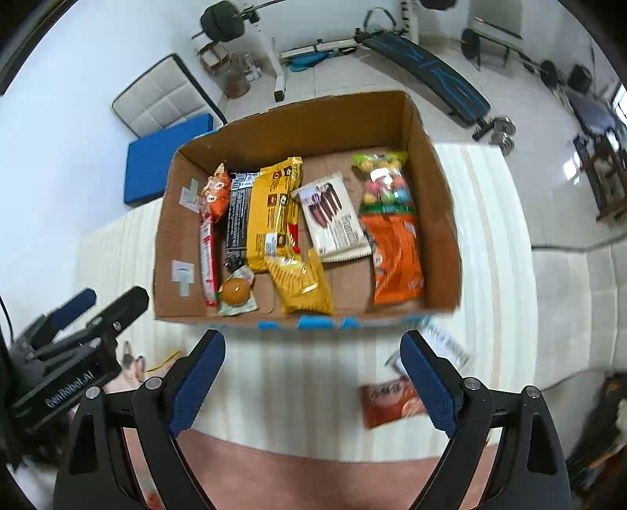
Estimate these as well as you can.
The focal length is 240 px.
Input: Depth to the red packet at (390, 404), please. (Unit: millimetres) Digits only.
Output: 245
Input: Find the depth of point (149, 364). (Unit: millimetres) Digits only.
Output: 351
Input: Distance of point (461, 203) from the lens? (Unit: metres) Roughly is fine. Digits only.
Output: 0.28
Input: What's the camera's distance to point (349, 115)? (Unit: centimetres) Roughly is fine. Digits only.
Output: 25
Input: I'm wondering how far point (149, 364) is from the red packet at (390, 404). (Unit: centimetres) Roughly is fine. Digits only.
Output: 42
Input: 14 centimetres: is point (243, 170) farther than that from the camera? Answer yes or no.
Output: yes
